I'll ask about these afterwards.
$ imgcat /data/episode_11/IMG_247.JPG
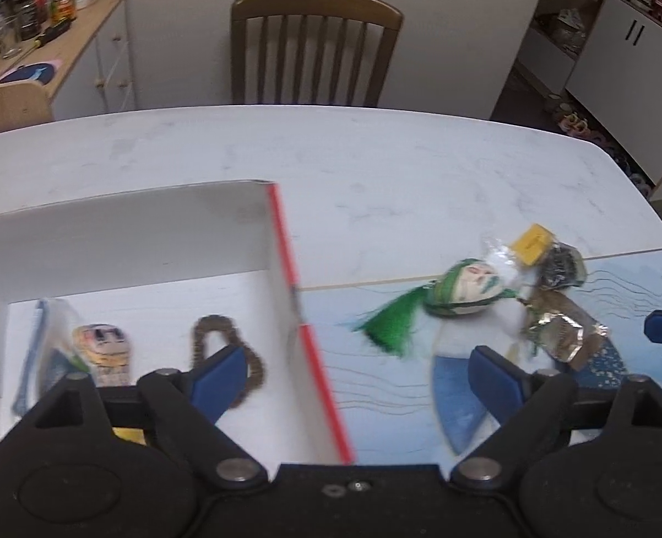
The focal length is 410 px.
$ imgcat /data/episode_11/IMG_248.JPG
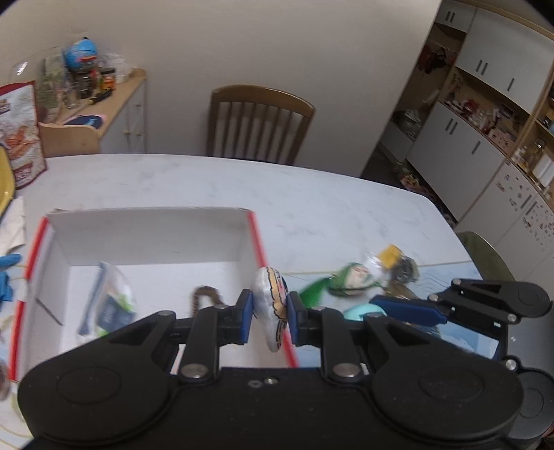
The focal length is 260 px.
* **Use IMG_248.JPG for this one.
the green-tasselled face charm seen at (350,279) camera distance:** 37.9 cm
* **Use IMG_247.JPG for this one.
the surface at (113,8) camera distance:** 71.8 cm
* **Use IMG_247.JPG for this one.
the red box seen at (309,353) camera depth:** 22.4 cm
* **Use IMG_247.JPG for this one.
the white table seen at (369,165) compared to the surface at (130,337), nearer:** The surface at (130,337)
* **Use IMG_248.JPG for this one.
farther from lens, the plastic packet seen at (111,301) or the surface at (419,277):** The surface at (419,277)
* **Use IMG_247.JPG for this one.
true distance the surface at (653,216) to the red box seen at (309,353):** 67.4 cm
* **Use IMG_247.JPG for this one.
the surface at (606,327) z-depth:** 39.3 cm
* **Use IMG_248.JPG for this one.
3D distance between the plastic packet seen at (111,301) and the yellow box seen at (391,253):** 46.8 cm
